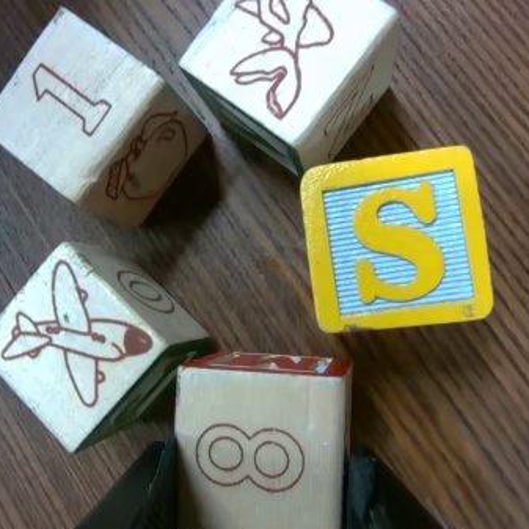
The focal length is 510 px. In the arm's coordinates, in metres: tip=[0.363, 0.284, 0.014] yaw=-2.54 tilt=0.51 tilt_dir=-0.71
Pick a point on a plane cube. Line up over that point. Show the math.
Plane cube: at (87, 344)
Spot straight below the gripper: (260, 467)
Offset right in the image ≈ -0.033 m
Offset up in the image ≈ 0.023 m
Image right, in the arm's axes = (cos(yaw), sin(yaw)) = (cos(-2.54), sin(-2.54)) = (-0.824, -0.566)
Image up, in the arm's axes = (-sin(yaw), cos(yaw)) = (0.566, -0.824)
Move = offset right · image right + offset up · image up = -0.033 · (-0.824, -0.566) + 0.023 · (0.566, -0.824) = (0.040, 0.000) m
Target = tip + move = (0.363, 0.284) + (0.040, 0.000) = (0.403, 0.284) m
Length of the move = √(0.040² + 0.000²) = 0.040 m
Already lined up (within 0.02 m)? 0.040 ≥ 0.02, so no
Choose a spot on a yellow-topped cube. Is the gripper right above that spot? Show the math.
Yellow-topped cube: at (390, 206)
Spot straight below the gripper: (260, 467)
Offset right in the image ≈ 0.023 m
Offset up in the image ≈ 0.047 m
Image right, in the arm's axes = (cos(yaw), sin(yaw)) = (cos(-2.54), sin(-2.54)) = (-0.824, -0.566)
Image up, in the arm's axes = (-sin(yaw), cos(yaw)) = (0.566, -0.824)
Move = offset right · image right + offset up · image up = 0.023 · (-0.824, -0.566) + 0.047 · (0.566, -0.824) = (0.008, -0.052) m
Target = tip + move = (0.363, 0.284) + (0.008, -0.052) = (0.371, 0.232) m
Length of the move = √(0.008² + (-0.052)²) = 0.053 m
Lined up (within 0.02 m)? 0.053 ≥ 0.02, so no
